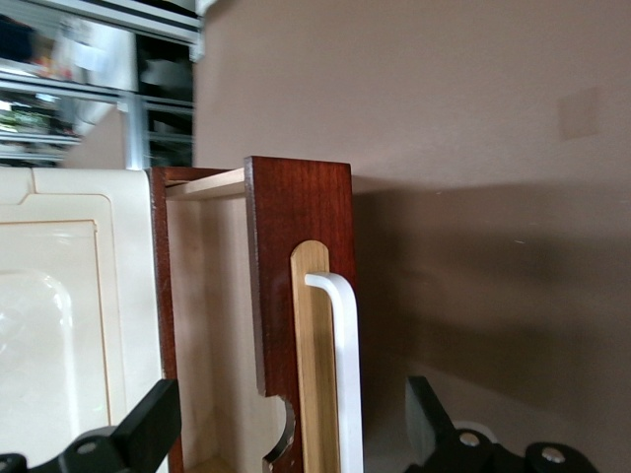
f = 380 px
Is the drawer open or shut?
Open

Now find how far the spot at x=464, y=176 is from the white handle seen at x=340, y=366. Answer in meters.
0.18 metres

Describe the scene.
A reddish-brown wooden drawer with a white handle sticks out beside a glossy cream panel, and black gripper fingers show at the bottom. A plain brownish surface fills the right side. Metal framing and blurry clutter are visible at the upper left.

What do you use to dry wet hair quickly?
A hair dryer

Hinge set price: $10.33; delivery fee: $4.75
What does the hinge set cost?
$10.33

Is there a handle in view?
Yes, there is a curved white handle on the reddish-brown wooden front.

